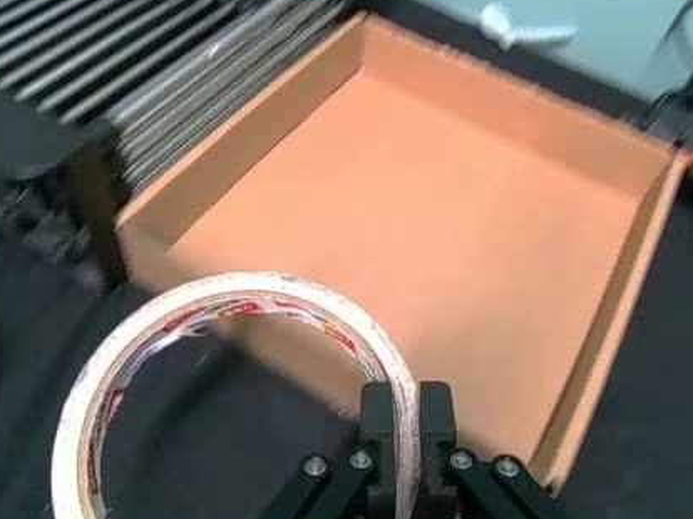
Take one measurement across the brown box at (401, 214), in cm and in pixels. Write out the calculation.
Real size ≈ 20.1 cm
Endpoints: (225, 126), (625, 326)
Size in pixels = √((625 − 225)² + (326 − 126)²) = 447 px
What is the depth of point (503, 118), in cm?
38.6
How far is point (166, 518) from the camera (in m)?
0.234
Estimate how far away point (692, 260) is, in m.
0.345
